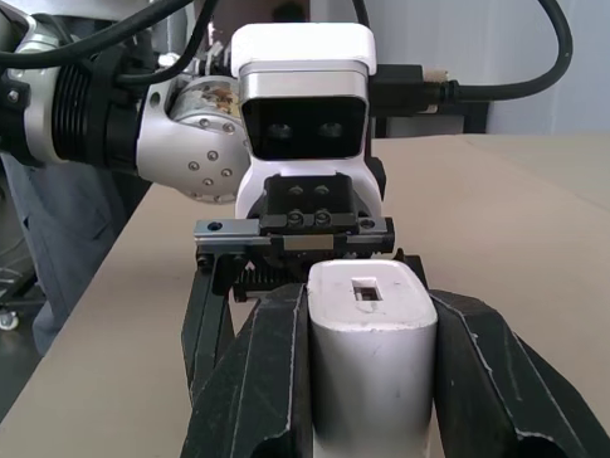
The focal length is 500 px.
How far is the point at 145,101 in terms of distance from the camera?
24.2 cm

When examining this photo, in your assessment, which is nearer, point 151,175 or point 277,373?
point 277,373

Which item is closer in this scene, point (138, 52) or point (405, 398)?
point (405, 398)

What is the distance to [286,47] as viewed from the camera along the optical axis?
157 mm

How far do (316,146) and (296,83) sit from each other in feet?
0.09

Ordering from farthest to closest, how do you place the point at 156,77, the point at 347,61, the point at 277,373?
the point at 156,77, the point at 347,61, the point at 277,373

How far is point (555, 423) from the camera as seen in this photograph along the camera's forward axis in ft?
0.19

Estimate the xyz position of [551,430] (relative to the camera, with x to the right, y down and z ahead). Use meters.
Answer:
(0.030, 0.024, 0.057)

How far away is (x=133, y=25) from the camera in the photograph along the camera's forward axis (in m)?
0.16

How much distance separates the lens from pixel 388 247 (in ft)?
0.59

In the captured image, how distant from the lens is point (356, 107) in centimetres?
16.2

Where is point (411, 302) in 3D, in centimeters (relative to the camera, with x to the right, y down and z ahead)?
(1.9, 1.3, 8.5)

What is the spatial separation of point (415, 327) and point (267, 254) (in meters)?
0.10

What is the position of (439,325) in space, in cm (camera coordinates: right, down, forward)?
(2.3, 1.7, 8.3)

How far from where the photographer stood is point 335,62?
0.514ft

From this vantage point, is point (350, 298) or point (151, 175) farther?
point (151, 175)

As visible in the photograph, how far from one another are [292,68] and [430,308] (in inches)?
3.94

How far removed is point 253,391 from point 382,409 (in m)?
0.03

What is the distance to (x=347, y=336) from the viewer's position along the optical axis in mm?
78

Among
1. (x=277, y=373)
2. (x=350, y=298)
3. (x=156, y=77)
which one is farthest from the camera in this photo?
(x=156, y=77)

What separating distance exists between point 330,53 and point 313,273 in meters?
0.09

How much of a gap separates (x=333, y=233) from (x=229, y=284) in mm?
42

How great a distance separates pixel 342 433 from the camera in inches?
3.32
